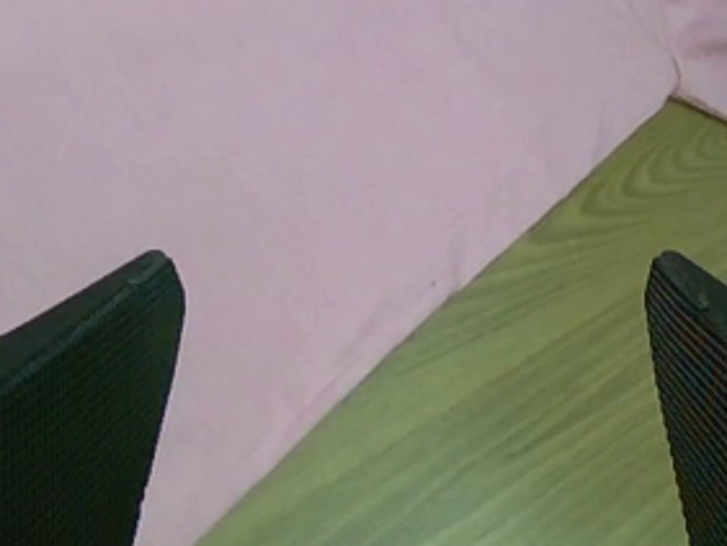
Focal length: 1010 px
How far away does point <442, 526> sit from the point where this was shot? Tell me briefly.
Answer: From the lens, point <442, 526> is about 38.7 cm away.
What's the camera's distance to point <496, 418>? Tell me briefly.
Answer: The estimated depth of point <496, 418> from the camera is 41.1 cm.
If I drew a straight line from point <496, 418> to point <583, 323>, how long would it be? Tell me briefly.
Answer: A straight line from point <496, 418> to point <583, 323> would be 6.5 cm long.
Along the viewing direction, how far away is point <284, 19>? Tell me briefly.
Answer: The distance from the camera to point <284, 19> is 42.0 cm.
What's the z-distance of point <333, 498> from the camera? Tell me briefly.
Answer: In camera coordinates, point <333, 498> has a depth of 37.3 cm.
Tell me if point <583, 323> is nearer to the camera than 20 cm. (yes/no)
Answer: No
